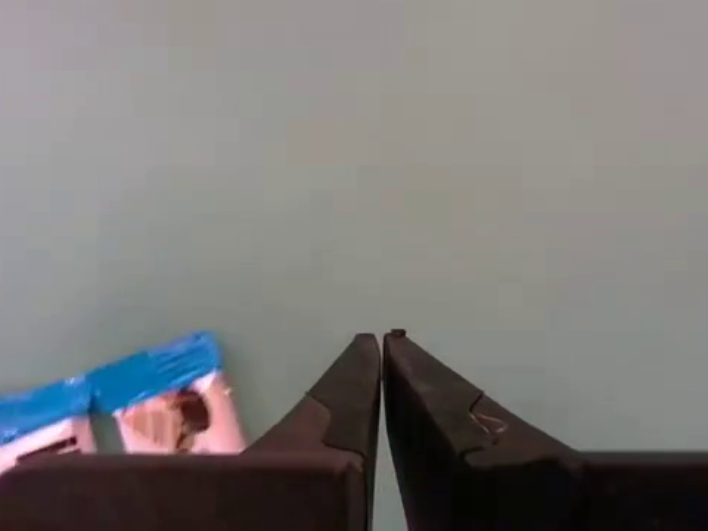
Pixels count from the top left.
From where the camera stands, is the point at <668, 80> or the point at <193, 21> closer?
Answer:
point at <193, 21>
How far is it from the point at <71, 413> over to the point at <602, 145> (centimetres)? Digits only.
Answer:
19
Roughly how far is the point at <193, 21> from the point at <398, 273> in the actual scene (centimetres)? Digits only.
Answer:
10
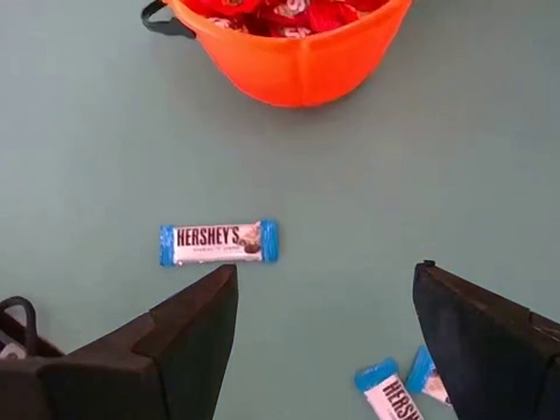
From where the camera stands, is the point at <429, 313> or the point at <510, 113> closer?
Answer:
point at <429, 313>
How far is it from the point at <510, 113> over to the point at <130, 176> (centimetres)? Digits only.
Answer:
33
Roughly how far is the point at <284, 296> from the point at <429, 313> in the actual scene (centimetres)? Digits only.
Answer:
22
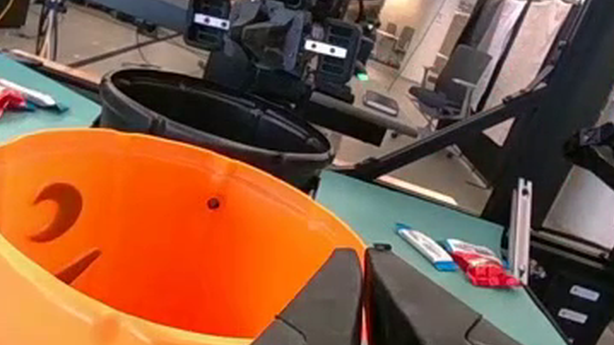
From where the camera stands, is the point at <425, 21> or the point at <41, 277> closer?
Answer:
point at <41, 277>
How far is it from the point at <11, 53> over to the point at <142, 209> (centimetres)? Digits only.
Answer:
62
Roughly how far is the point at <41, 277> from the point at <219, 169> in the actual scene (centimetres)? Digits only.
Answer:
16
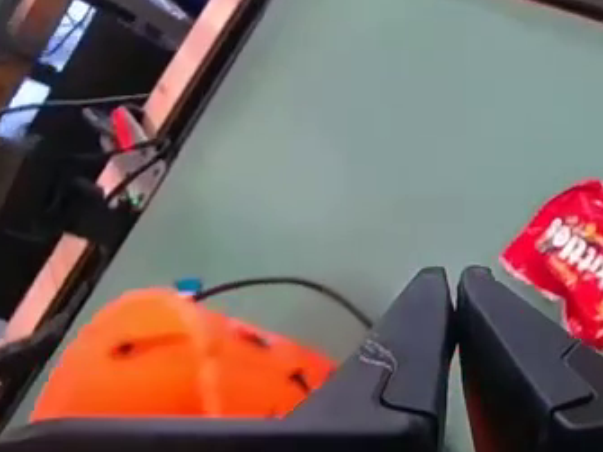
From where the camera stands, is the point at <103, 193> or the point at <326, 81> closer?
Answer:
point at <326, 81>
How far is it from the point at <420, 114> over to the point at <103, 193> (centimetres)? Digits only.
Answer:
37
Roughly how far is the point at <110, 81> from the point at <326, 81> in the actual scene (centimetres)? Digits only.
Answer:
126
